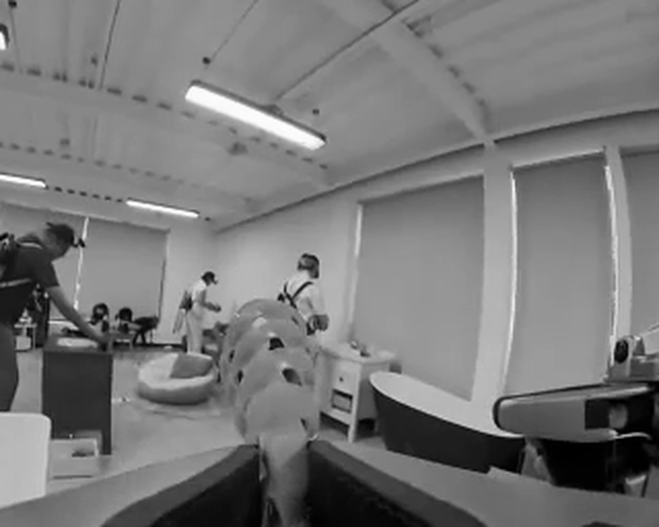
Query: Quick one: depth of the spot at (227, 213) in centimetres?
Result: 514 centimeters
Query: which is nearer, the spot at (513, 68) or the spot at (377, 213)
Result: the spot at (513, 68)
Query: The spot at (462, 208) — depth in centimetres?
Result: 299 centimeters
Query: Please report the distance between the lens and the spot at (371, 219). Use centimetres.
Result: 375 centimeters
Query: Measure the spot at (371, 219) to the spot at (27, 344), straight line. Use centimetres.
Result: 548 centimeters
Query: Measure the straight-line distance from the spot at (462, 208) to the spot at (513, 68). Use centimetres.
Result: 134 centimeters
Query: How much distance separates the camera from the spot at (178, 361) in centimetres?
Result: 329 centimeters
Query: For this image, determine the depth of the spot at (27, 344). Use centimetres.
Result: 337 centimeters
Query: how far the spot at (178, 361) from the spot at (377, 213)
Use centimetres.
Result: 298 centimeters
